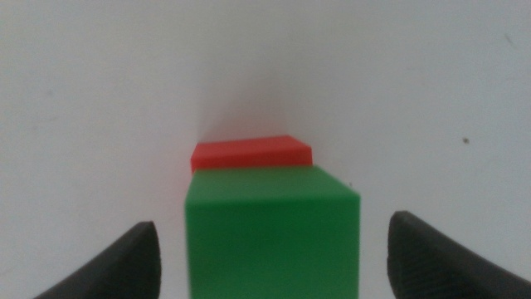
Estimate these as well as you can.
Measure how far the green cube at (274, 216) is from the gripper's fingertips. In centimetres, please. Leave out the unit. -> 1.3
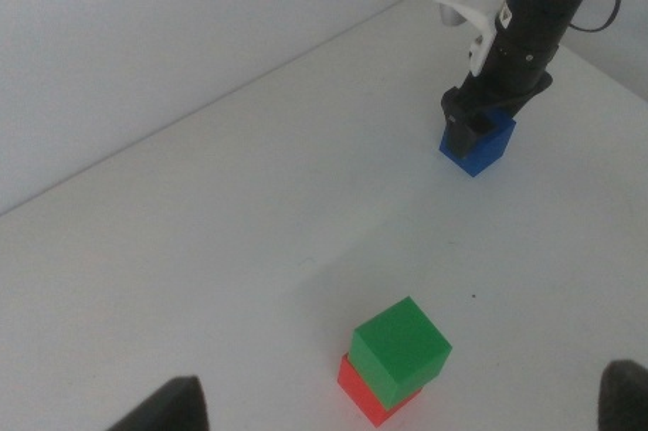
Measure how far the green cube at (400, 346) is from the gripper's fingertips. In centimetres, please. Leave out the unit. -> 31.7
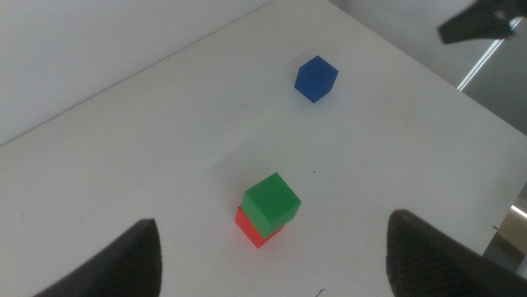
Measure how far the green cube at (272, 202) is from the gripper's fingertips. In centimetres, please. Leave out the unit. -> 32.0
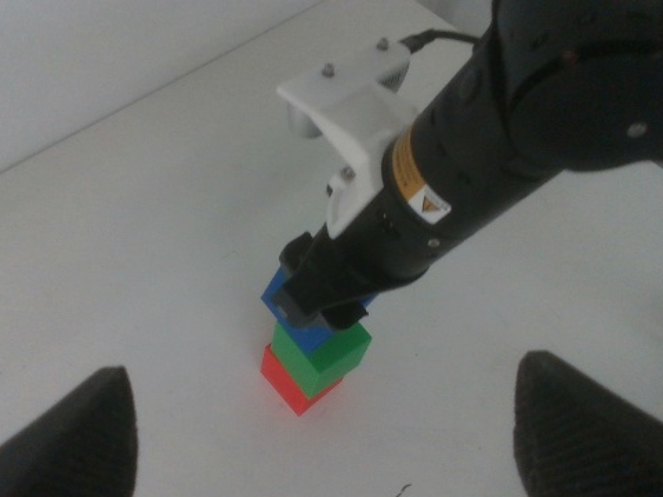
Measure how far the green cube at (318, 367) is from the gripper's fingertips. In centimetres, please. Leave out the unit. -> 31.3
